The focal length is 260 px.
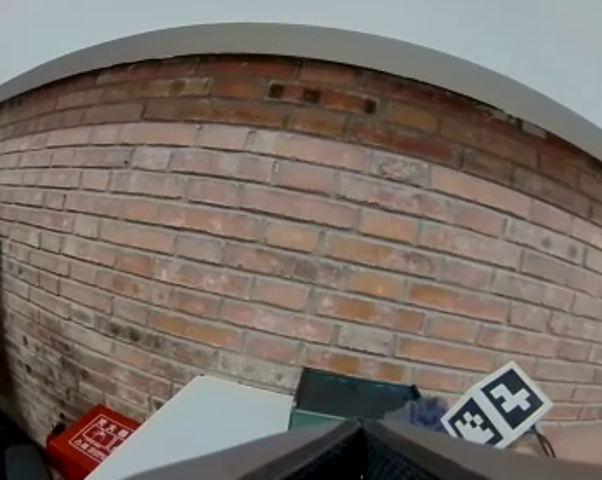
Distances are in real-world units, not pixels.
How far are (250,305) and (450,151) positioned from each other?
51.6 centimetres

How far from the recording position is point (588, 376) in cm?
36.2

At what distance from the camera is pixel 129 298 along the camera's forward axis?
0.594 meters

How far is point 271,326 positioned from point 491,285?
47.2cm

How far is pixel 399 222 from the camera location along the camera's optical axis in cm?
48.7

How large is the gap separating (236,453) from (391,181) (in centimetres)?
50.5

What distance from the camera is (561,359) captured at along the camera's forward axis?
38.9cm

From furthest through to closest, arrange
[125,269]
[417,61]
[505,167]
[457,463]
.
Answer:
[125,269] → [505,167] → [417,61] → [457,463]

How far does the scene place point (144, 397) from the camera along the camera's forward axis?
1.907 ft

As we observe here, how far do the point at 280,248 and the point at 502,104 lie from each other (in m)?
0.524

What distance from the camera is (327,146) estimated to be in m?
0.521

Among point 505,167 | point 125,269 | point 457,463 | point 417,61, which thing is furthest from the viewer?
point 125,269

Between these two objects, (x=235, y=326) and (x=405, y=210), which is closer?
(x=405, y=210)

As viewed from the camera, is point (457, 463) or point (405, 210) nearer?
point (457, 463)

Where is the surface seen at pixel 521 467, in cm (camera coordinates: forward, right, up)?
(4.0, 6.1, -6.4)

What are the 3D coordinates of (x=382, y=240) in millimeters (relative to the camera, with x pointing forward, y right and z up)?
(493, 157, 3)

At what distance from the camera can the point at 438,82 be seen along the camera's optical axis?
0.428 meters

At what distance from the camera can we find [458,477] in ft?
0.142

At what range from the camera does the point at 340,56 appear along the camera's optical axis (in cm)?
45.6

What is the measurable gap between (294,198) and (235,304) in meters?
0.247

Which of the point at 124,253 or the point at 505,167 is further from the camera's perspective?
the point at 124,253

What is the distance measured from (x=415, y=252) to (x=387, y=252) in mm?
56

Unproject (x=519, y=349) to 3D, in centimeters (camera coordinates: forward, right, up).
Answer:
(41.7, 48.1, -23.0)
